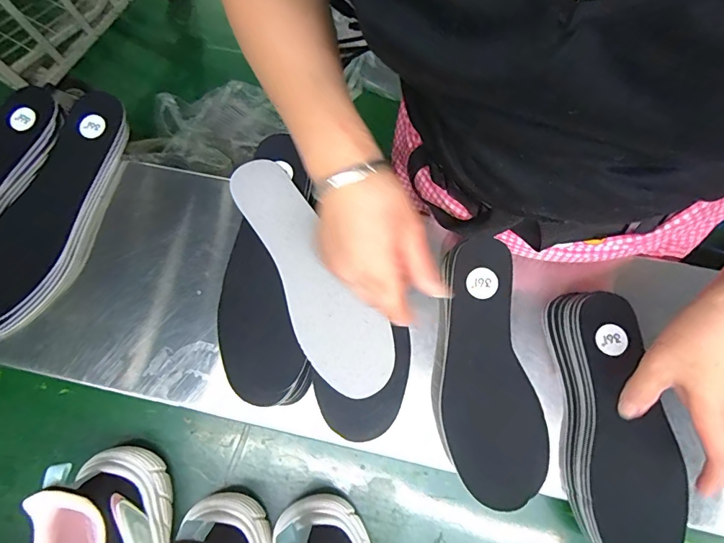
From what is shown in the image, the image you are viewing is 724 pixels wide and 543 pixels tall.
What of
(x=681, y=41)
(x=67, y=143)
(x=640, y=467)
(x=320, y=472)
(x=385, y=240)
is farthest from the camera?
(x=67, y=143)

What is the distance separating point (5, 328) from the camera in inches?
16.37

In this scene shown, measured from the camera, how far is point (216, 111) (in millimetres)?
1115

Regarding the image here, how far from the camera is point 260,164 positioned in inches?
16.17

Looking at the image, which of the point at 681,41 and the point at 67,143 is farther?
the point at 67,143

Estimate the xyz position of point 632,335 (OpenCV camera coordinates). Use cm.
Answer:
(23.9, 5.6, 38.2)

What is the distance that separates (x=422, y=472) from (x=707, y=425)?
0.23 meters

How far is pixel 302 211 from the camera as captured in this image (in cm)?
39.8

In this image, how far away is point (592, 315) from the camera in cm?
38.9

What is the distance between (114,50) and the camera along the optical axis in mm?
1473

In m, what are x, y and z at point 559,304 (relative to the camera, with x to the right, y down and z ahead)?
(0.186, 0.032, 0.408)

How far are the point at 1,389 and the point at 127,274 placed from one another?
0.584 feet

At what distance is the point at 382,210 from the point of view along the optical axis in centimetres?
26.9

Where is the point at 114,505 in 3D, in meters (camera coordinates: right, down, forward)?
(-0.200, 0.189, 0.341)

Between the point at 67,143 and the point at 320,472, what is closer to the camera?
the point at 320,472

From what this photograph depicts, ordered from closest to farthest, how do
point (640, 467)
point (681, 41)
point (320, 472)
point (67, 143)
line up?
1. point (681, 41)
2. point (640, 467)
3. point (320, 472)
4. point (67, 143)

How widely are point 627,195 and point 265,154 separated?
0.30 metres

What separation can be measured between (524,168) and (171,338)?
1.149 ft

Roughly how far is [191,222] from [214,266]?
57mm

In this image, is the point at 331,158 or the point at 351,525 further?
the point at 351,525

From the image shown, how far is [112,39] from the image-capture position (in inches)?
56.78

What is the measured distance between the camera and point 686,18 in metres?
0.15

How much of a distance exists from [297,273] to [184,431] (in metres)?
0.20
